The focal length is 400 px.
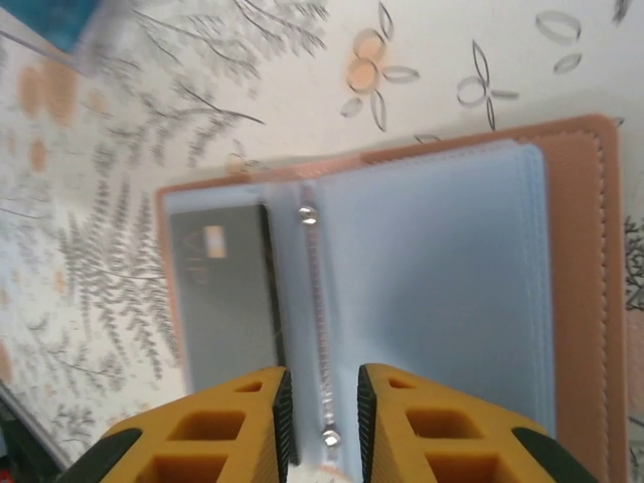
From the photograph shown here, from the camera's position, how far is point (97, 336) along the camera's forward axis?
0.232 meters

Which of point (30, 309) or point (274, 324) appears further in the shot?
point (30, 309)

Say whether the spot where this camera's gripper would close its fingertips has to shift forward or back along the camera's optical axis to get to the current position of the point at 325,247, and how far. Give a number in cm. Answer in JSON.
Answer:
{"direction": "forward", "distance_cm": 2.4}

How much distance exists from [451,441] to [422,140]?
0.073 metres

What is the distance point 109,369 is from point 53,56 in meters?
0.169

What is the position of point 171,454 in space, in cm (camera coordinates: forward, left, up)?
(5.8, 2.2, -3.1)

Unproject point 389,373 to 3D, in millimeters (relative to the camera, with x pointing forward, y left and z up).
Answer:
(84, -14, -28)

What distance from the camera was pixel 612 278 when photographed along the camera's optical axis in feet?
0.274

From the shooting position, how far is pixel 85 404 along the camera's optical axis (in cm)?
25.4

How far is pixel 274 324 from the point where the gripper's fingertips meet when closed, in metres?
0.035

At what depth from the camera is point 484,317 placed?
0.092m

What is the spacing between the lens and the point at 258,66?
13.5 centimetres

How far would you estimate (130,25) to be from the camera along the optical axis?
17.6 cm

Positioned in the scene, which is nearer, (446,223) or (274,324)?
(446,223)

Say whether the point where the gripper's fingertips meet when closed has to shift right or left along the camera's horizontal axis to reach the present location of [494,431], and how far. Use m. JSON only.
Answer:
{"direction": "right", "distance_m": 0.027}

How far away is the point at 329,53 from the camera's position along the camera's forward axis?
11.8 cm

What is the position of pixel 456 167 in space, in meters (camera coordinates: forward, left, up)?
(0.091, -0.030, 0.017)

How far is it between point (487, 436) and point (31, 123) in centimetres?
30.1

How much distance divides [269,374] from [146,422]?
1.02 inches

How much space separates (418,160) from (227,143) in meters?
0.078

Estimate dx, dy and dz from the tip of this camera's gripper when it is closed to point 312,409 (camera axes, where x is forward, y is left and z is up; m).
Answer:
(0.034, 0.004, -0.020)

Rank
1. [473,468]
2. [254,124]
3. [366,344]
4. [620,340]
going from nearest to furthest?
[473,468]
[620,340]
[366,344]
[254,124]

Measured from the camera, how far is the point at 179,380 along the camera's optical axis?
0.187 metres

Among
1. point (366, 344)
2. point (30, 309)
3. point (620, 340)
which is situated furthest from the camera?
point (30, 309)

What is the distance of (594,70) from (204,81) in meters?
0.126

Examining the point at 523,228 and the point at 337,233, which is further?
the point at 337,233

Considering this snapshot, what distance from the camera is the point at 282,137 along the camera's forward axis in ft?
0.436
